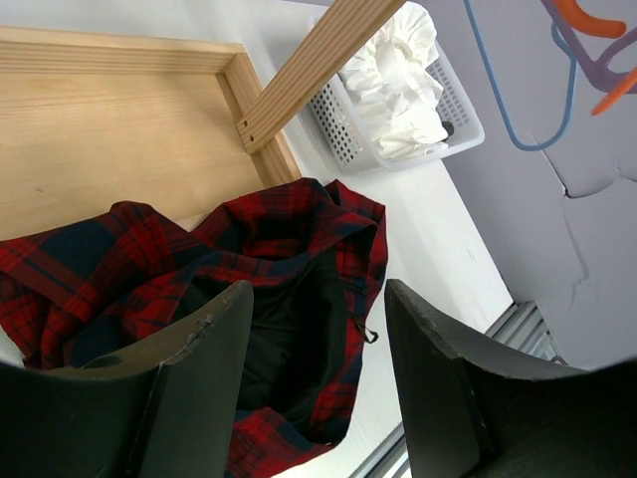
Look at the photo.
The camera is separated from the spot at pixel [36, 272] by 0.290 m.
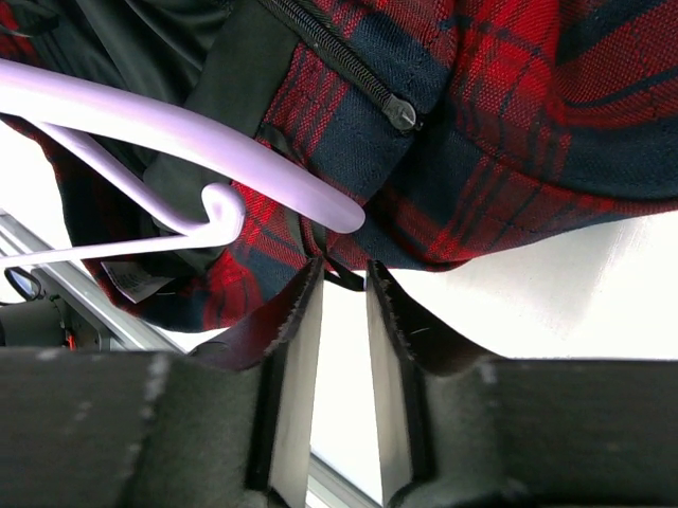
The camera is separated from the spot at pixel [372, 122] by 0.127 m.
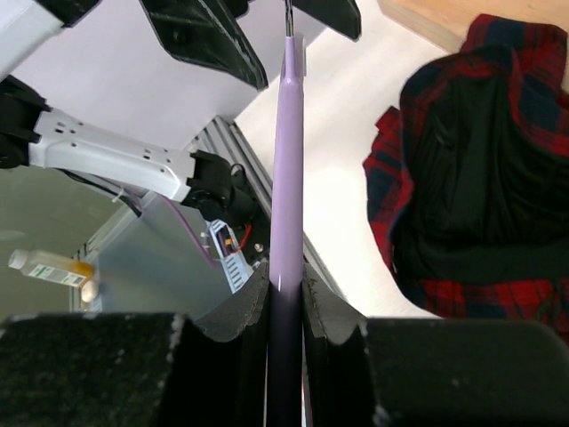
The camera is separated from the spot at pixel [223, 24] by 0.161 m.
